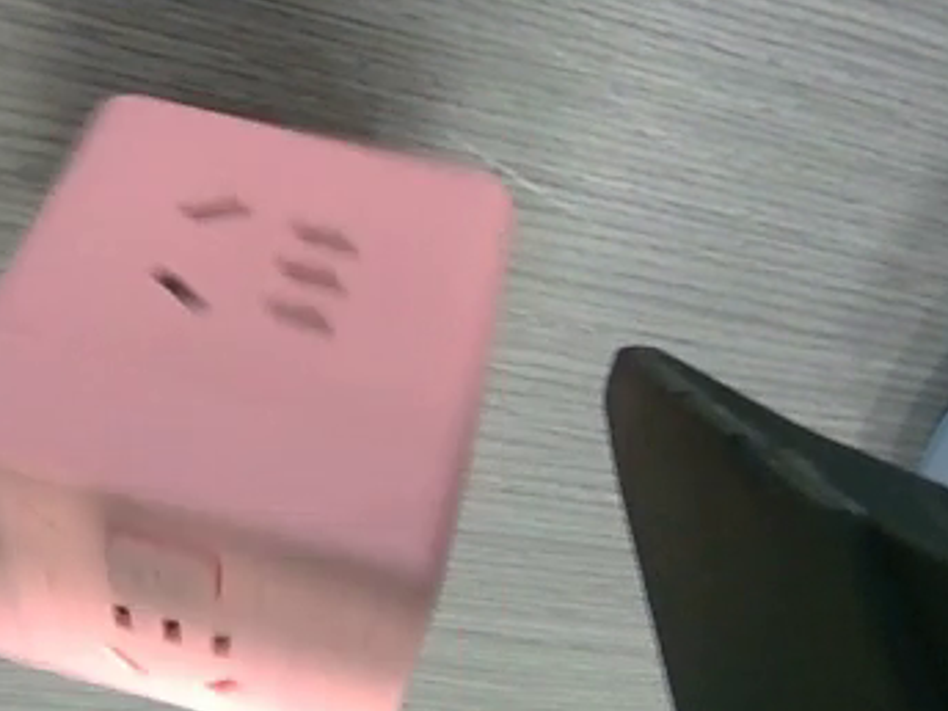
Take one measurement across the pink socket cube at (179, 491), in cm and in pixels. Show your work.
Real size ≈ 7.1 cm
Endpoints: (123, 689), (282, 130)
Size in the image = √((282 − 123)² + (689 − 130)²) = 581 px
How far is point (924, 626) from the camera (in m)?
0.076
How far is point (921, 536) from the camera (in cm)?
8.3
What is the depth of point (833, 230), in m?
0.206
